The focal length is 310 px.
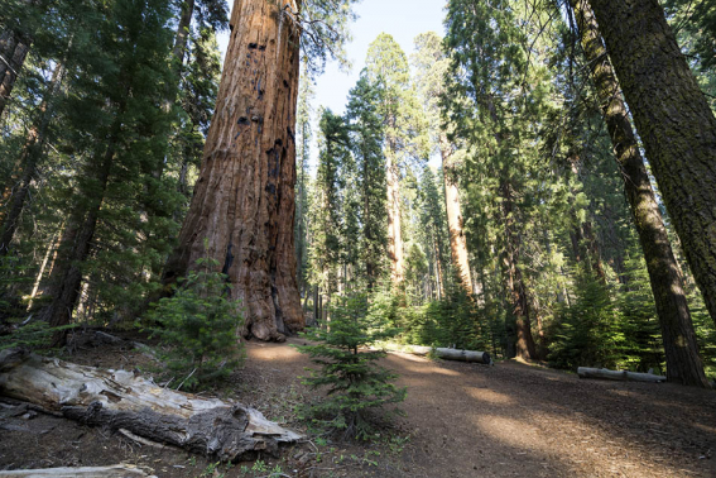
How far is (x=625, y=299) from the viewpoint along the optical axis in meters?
9.37

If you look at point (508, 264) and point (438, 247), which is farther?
point (438, 247)

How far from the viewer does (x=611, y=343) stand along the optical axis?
8.69m

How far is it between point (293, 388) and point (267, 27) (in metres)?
8.81

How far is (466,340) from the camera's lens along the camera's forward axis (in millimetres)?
11395

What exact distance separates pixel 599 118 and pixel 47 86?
43.6ft

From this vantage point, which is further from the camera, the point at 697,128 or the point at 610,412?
the point at 610,412

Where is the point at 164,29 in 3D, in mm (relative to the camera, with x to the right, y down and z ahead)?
(-3534, -3830, 5692)

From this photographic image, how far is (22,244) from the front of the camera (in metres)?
4.64

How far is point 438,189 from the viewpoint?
146 feet

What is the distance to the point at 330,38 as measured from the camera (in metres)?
9.38

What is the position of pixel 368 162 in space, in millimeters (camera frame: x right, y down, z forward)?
(677, -4991, 20225)

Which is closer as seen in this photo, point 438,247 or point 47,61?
point 47,61

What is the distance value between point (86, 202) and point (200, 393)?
344 centimetres

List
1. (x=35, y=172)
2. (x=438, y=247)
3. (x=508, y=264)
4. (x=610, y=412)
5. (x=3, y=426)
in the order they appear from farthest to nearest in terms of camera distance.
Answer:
(x=438, y=247) → (x=508, y=264) → (x=35, y=172) → (x=610, y=412) → (x=3, y=426)

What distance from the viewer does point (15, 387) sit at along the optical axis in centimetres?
305

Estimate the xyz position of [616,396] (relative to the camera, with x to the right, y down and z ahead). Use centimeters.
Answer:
(444, 269, 529)

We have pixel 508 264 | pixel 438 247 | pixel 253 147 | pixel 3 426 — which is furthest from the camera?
pixel 438 247

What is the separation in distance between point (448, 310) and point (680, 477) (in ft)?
31.4

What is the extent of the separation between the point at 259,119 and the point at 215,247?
3374mm

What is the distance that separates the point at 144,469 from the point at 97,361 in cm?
284

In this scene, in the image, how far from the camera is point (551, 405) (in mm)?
4990

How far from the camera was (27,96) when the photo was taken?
544 cm
